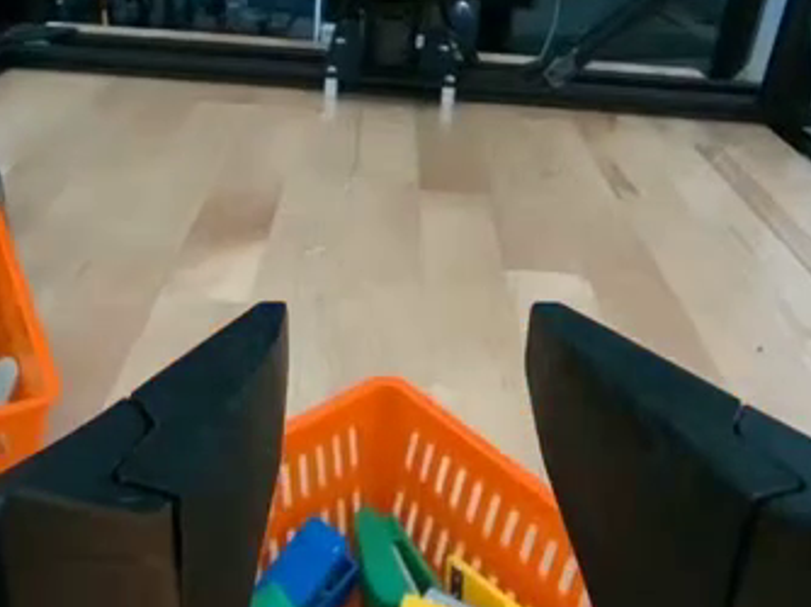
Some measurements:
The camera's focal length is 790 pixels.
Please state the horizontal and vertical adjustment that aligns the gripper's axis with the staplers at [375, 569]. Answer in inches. right 0.1, down 5.3
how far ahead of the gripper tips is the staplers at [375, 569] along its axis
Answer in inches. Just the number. 3.6
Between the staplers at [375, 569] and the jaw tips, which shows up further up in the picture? the jaw tips
